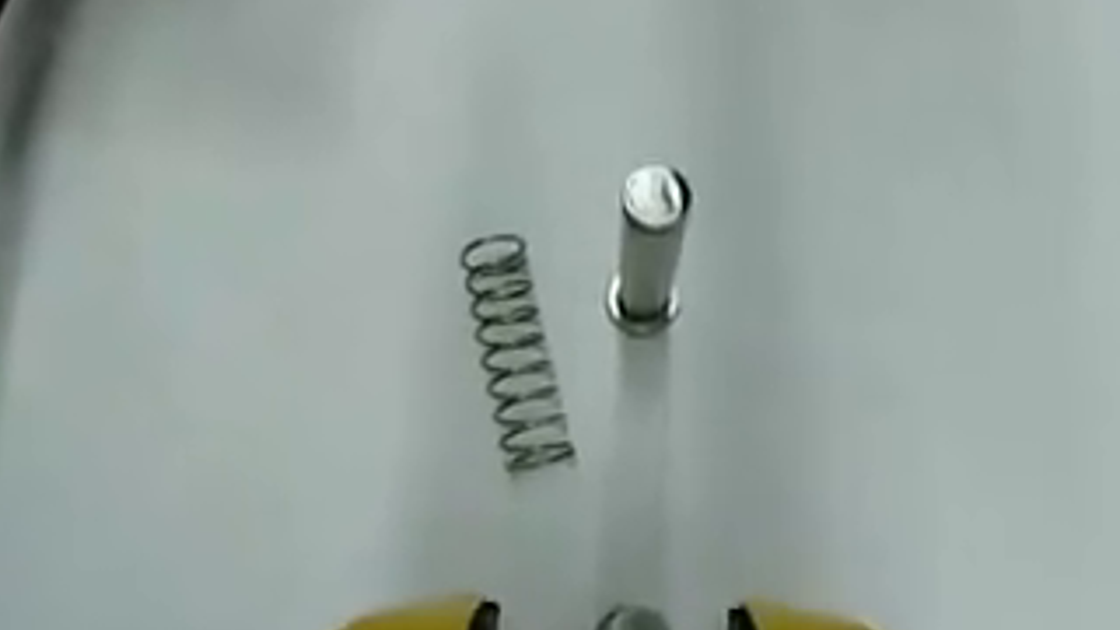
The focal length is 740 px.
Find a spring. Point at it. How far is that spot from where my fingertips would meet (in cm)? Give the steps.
Where the fingertips would meet: pixel (620, 627), depth ≈ 12.5 cm
Spring: pixel (495, 271), depth ≈ 17.9 cm
Forward = object depth - fingertip depth = 17.9 - 12.5 = 5.4 cm
Right of the fingertips ≈ -2.9 cm
Down from the fingertips ≈ -6.6 cm
Straight-line distance = √(forward² + right² + down²) = √(5.4² + (-2.9)² + (-6.6)²) = 9.0 cm
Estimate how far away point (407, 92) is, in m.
0.197
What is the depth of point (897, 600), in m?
0.153
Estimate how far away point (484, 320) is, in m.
0.176
